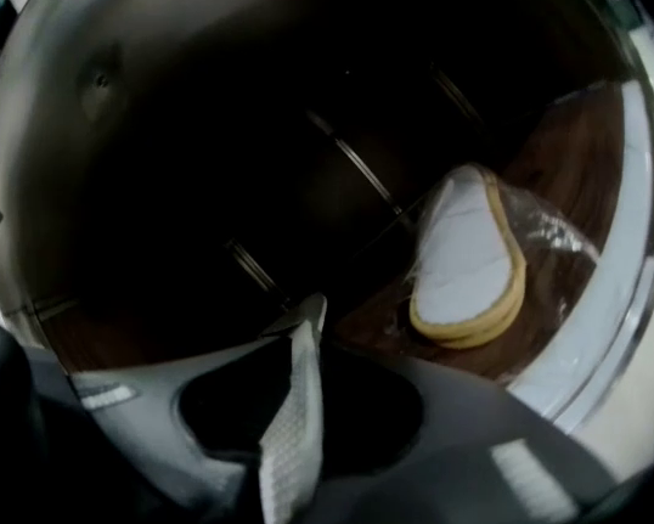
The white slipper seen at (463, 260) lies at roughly eleven centimetres from the camera.
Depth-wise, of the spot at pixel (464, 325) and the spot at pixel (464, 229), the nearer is the spot at pixel (464, 325).
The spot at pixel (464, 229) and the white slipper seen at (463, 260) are four centimetres apart.
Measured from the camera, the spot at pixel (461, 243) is twelve centimetres away.
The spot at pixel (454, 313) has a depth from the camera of nine centimetres.
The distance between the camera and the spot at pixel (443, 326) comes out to nine centimetres.
